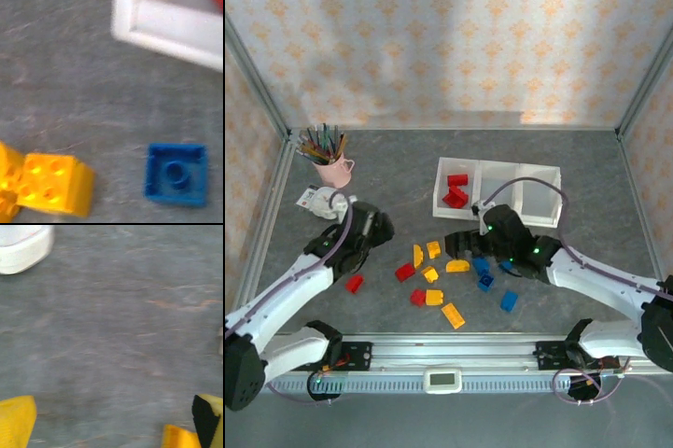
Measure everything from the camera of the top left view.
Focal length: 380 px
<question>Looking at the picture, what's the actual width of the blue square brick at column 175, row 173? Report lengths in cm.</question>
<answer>It's about 3.3 cm across.</answer>
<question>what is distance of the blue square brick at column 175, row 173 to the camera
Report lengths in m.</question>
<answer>Estimated at 0.217 m.</answer>
